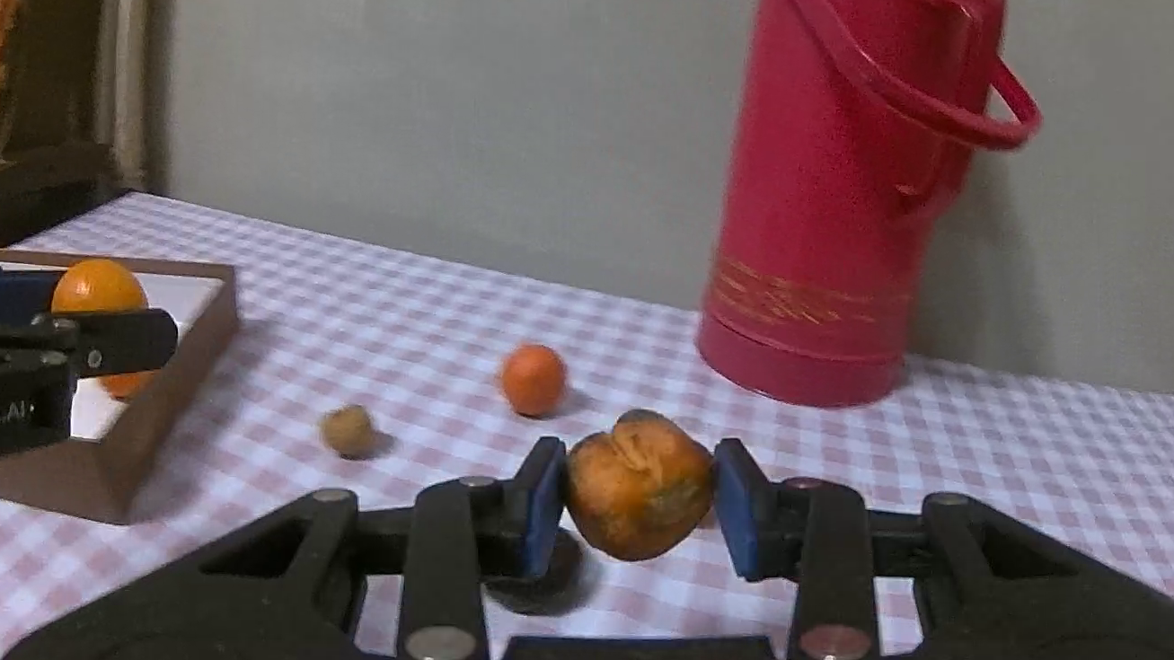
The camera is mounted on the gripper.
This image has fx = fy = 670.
Q: From where this photo was taken, how far away is the wrinkled brownish-orange fruit seen at (639,481)?
(A) 19 cm
(B) 13 cm
(C) 29 cm
A: B
Q: Test: the small orange fruit seen at (534,373) width greater than 2 cm?
(A) No
(B) Yes
A: B
Q: Tell me how wide the wrinkled brownish-orange fruit seen at (639,481) is.
(A) 14 cm
(B) 1 cm
(C) 7 cm
(D) 3 cm
A: D
Q: The small orange fruit seen at (534,373) and the red container seen at (873,68): distance?
(A) 23 cm
(B) 34 cm
(C) 50 cm
A: A
